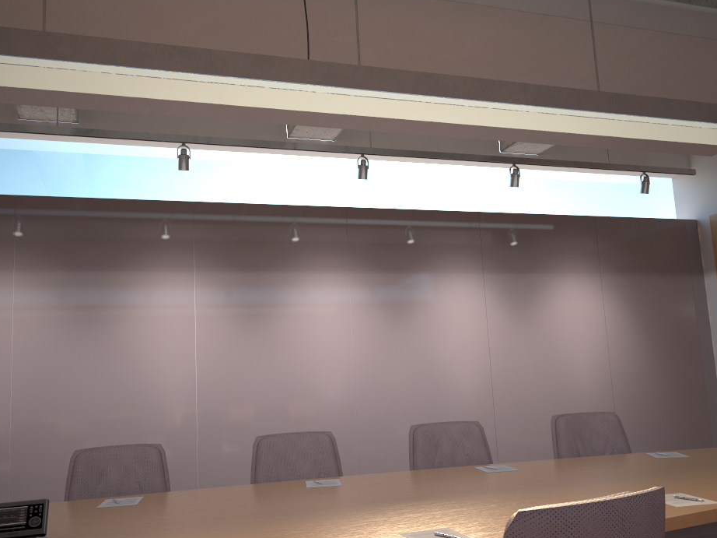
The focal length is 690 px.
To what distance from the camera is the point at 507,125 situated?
10.8 feet

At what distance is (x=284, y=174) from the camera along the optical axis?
7.41 meters

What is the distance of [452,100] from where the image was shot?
119 inches

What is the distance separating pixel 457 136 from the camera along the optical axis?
214 inches

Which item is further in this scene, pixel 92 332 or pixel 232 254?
pixel 232 254

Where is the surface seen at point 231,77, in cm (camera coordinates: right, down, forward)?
(-50, -75, 271)

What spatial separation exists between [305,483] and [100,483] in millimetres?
1119

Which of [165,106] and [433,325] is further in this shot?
[433,325]

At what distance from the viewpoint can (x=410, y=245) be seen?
291 inches

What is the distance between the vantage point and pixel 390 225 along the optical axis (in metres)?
7.34

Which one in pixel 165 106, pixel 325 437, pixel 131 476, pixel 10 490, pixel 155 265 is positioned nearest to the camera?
pixel 131 476

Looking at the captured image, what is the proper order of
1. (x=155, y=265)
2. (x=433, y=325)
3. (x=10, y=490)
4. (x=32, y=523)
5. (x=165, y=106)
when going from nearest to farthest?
(x=32, y=523), (x=165, y=106), (x=10, y=490), (x=155, y=265), (x=433, y=325)

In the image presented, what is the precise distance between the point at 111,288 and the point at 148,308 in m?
0.38

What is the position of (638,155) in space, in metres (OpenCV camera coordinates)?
(3.50, -1.42, 8.60)

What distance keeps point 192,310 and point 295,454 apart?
9.52ft

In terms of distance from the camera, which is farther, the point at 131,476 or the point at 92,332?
the point at 92,332

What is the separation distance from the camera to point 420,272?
24.2 ft

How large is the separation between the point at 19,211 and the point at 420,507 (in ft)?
16.6

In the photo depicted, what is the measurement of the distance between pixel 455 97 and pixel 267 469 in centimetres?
227

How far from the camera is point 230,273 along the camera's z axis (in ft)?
22.0

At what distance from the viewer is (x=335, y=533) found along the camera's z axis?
2.21 meters

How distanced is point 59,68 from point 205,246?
13.9 feet

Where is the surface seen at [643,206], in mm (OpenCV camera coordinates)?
(3681, -803, 8899)
